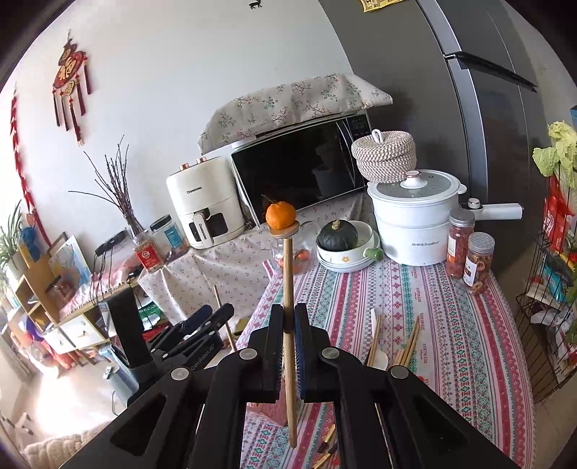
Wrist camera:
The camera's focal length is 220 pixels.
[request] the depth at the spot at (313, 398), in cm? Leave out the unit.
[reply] 6.3
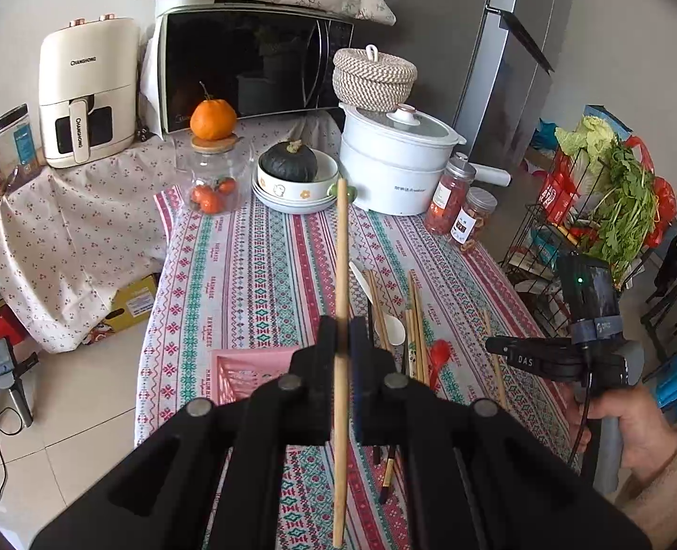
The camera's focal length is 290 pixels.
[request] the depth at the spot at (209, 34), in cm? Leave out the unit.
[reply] 34.5
